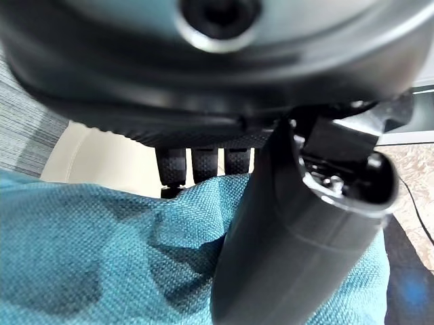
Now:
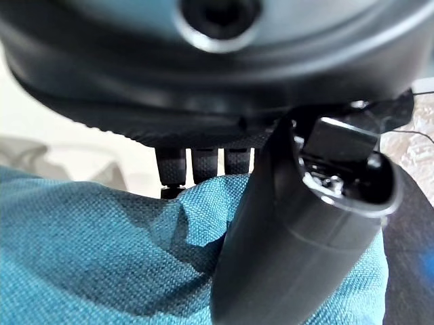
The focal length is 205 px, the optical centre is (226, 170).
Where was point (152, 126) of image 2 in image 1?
on the gripper
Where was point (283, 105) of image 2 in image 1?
on the gripper
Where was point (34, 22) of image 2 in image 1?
on the gripper
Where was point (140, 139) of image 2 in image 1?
on the gripper
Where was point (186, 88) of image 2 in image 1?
on the gripper
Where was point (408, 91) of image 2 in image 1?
on the gripper
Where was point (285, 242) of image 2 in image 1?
on the gripper
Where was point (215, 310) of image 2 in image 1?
moved
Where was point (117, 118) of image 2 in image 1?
on the gripper
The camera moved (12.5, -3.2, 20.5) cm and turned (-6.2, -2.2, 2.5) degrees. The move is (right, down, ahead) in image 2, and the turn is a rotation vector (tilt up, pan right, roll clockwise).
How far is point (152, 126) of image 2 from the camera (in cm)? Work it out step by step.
In image 1: it moves with the camera, so can't triangulate
Depth by eye ≈ 7.5 cm
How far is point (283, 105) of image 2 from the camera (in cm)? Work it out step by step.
In image 1: it moves with the camera, so can't triangulate
Depth by eye ≈ 6.1 cm
